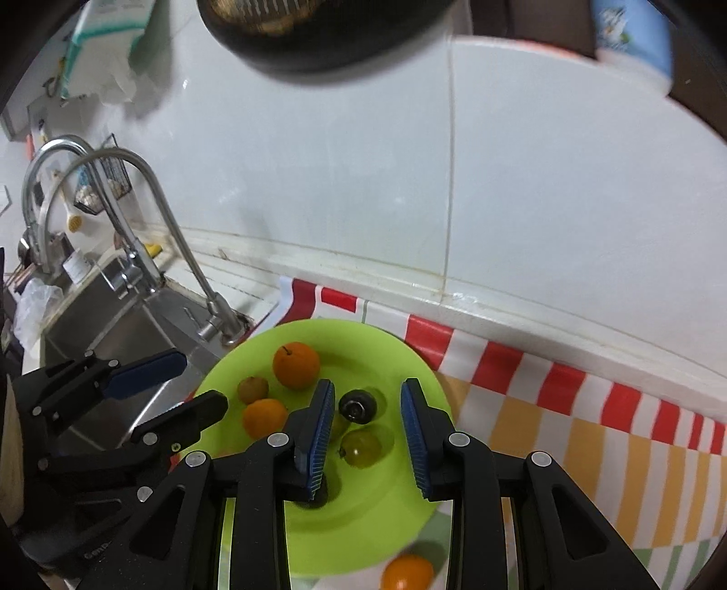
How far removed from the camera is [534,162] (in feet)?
0.423

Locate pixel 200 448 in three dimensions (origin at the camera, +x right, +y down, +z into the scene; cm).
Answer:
(-13.8, 11.2, 18.1)

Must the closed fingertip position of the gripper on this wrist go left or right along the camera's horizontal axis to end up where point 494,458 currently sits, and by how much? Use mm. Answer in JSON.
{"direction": "right", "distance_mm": 35}

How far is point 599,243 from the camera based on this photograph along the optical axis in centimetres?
13.6

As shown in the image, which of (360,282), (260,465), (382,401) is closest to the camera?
(260,465)

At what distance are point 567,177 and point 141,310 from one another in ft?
1.937

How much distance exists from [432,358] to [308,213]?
177 millimetres

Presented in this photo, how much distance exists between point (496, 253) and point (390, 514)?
0.195 m

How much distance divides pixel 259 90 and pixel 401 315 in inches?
9.56

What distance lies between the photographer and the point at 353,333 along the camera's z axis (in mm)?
249

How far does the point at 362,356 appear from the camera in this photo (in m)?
0.238

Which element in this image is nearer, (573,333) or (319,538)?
(319,538)

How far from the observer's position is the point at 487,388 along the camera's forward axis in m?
0.215

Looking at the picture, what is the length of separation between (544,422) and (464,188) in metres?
0.192

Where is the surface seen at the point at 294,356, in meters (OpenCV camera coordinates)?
(-0.058, 0.035, 0.214)

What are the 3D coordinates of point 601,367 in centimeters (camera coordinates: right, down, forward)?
(20.2, 4.8, 17.7)

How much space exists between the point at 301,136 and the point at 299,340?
18.0cm

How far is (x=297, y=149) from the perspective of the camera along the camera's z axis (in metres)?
0.202

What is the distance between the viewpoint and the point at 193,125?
0.224 metres

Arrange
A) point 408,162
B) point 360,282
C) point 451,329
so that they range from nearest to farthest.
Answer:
point 408,162 < point 451,329 < point 360,282

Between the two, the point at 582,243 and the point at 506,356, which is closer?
the point at 582,243

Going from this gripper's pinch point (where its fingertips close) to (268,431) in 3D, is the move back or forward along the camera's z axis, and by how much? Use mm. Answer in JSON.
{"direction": "forward", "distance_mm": 55}

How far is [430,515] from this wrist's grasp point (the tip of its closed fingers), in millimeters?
97

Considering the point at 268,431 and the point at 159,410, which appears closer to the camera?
the point at 268,431

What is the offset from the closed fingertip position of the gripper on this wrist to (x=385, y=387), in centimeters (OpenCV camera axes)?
(1.3, 2.4, 8.9)

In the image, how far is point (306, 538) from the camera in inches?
5.42

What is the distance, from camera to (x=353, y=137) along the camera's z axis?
175mm
